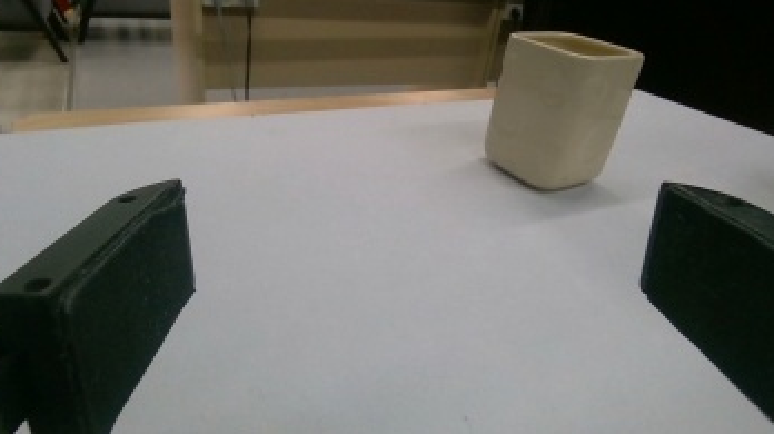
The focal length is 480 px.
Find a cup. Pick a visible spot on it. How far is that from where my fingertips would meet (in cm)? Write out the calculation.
Where the fingertips would meet: pixel (409, 202), depth ~ 11.2 cm
Cup: pixel (568, 72), depth ~ 33.6 cm
Ahead = object depth - fingertip depth = 33.6 - 11.2 = 22.4 cm
Right of the fingertips ~ 13.1 cm
Down from the fingertips ~ -8.7 cm
Distance = sqrt(ahead**2 + right**2 + down**2) = sqrt(22.4**2 + 13.1**2 + (-8.7)**2) = 27.4 cm
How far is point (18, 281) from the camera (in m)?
0.060
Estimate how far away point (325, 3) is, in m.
1.658
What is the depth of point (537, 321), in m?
0.254
